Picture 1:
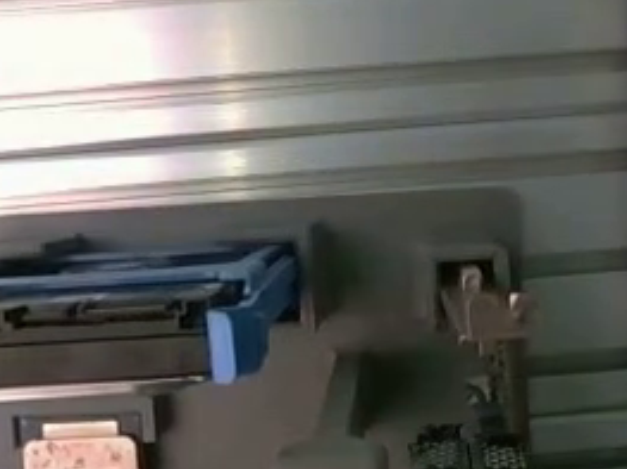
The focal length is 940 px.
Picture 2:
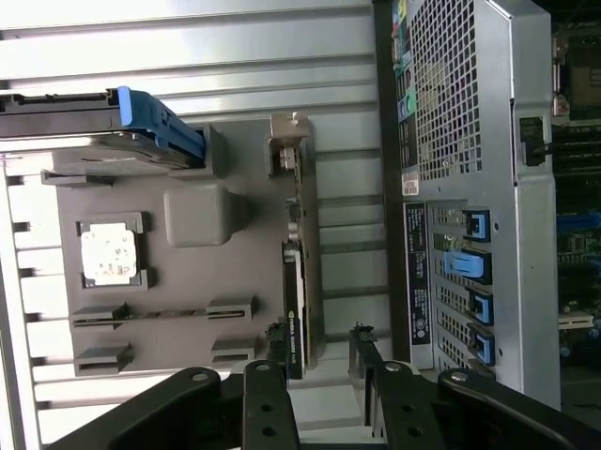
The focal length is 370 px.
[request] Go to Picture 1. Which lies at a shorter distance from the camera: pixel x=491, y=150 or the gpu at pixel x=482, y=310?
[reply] the gpu at pixel x=482, y=310
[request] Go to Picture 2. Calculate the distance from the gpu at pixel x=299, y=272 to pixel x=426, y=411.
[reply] roughly 16.0 cm
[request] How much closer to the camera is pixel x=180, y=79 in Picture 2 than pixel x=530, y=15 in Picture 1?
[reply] 5.0 cm
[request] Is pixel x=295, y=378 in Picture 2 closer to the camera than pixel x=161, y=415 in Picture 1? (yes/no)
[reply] yes
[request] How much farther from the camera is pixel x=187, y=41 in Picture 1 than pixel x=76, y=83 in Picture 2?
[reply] 6.5 cm
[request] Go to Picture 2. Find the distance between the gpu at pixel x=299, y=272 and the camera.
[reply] roughly 24.0 cm
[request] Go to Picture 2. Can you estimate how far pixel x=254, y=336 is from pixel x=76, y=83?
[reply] roughly 26.3 cm
